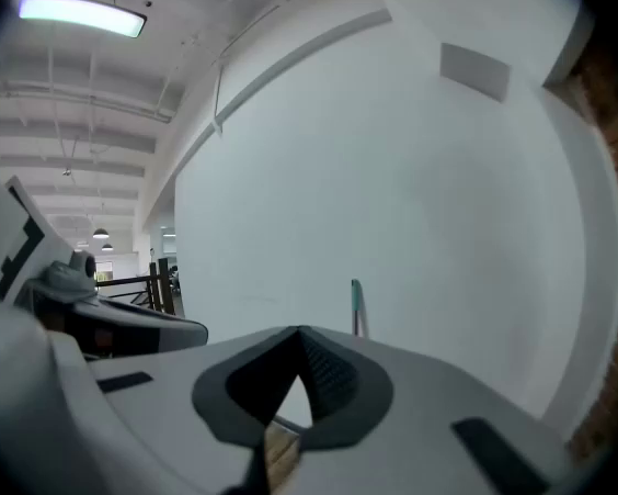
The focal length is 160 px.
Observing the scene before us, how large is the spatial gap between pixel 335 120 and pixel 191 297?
1.634 meters

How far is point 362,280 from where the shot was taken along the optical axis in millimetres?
517

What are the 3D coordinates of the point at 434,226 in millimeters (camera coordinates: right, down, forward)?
(352, -55, 404)

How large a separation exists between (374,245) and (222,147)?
3.633ft

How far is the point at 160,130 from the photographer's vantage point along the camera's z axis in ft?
6.062

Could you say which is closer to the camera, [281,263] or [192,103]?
[281,263]

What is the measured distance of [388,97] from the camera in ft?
1.392

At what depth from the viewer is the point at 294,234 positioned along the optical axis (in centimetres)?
64.5

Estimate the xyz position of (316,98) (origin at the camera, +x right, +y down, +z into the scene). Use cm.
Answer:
(3.9, -64.2, 56.3)

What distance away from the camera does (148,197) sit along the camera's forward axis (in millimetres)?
2244

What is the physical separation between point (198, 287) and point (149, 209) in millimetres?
2374

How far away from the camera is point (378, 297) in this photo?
49.0 centimetres

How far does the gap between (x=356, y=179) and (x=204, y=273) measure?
1145 millimetres

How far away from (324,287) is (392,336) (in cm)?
27.9

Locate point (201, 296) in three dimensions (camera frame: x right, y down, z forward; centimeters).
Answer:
(-83.4, 39.3, 112.2)

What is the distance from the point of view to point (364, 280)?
0.514 m

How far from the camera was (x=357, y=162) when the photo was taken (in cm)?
50.5

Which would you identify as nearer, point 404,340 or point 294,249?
point 404,340

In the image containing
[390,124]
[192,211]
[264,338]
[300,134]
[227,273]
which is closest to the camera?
[264,338]

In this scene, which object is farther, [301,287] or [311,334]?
[301,287]

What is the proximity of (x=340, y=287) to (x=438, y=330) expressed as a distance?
339 mm

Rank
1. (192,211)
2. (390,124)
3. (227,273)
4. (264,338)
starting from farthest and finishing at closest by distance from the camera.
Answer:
(192,211)
(227,273)
(390,124)
(264,338)

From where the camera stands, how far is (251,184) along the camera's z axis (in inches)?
30.31
